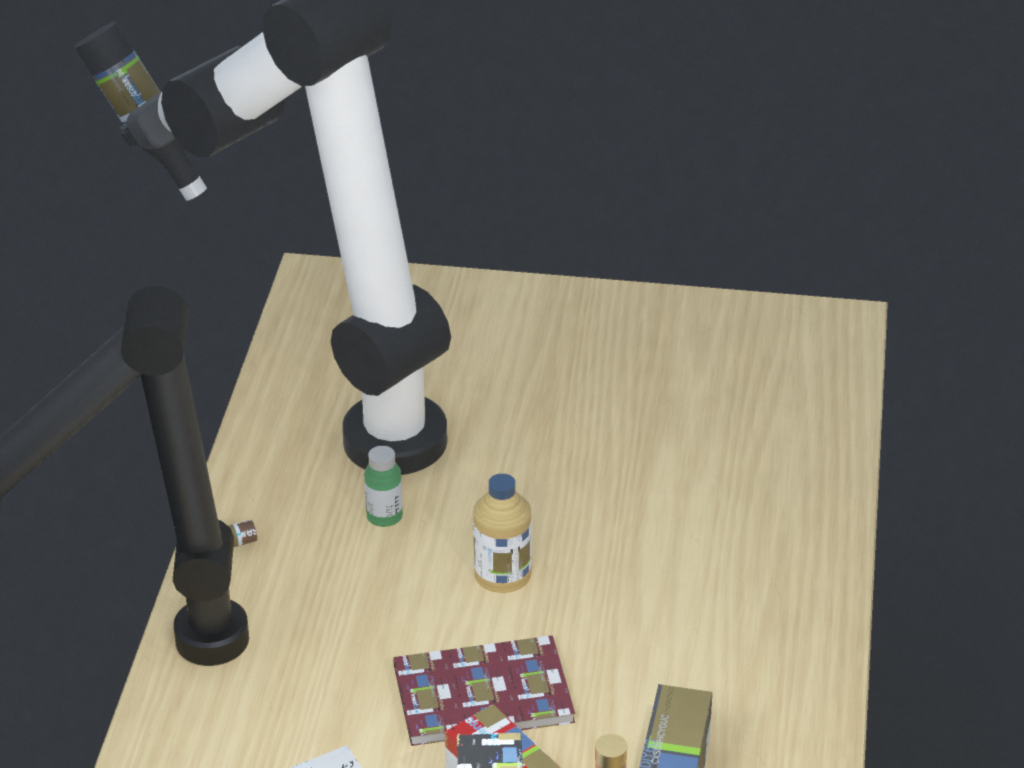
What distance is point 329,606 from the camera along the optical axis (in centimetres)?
284.7

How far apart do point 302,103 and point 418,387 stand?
1.909 meters

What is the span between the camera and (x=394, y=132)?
185.87 inches

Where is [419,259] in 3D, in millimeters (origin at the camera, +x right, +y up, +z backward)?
(-160, 216, -4406)

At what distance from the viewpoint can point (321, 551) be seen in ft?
9.574

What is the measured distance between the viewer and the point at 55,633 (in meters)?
3.685

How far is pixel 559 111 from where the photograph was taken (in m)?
4.775

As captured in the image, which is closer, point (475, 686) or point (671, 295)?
point (475, 686)

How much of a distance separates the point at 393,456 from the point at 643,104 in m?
2.019

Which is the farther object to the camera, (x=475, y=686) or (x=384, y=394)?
(x=384, y=394)

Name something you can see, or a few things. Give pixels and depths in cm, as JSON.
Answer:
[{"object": "book", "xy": [482, 684], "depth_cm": 273.0}]

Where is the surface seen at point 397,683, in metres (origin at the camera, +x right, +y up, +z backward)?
(-0.124, -0.324, -2.752)

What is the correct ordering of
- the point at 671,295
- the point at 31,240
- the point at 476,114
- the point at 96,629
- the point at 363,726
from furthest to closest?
the point at 476,114 → the point at 31,240 → the point at 96,629 → the point at 671,295 → the point at 363,726

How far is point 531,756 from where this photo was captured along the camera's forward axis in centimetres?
256.8

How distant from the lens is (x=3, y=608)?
372.6 centimetres

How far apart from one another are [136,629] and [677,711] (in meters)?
1.297

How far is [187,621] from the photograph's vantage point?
2.779 metres

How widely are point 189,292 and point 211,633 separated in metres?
1.644
